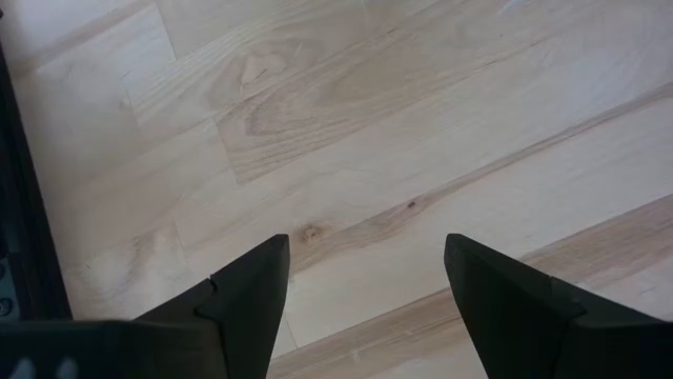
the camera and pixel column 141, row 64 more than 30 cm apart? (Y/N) N
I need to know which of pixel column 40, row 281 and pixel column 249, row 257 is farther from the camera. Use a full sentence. Of pixel column 40, row 281 and pixel column 249, row 257, the one farther from the camera is pixel column 40, row 281.
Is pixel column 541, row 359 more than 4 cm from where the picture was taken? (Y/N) Y
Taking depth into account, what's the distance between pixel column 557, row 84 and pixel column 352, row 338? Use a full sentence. The direct distance between pixel column 557, row 84 and pixel column 352, row 338 works out to 16.8 cm.
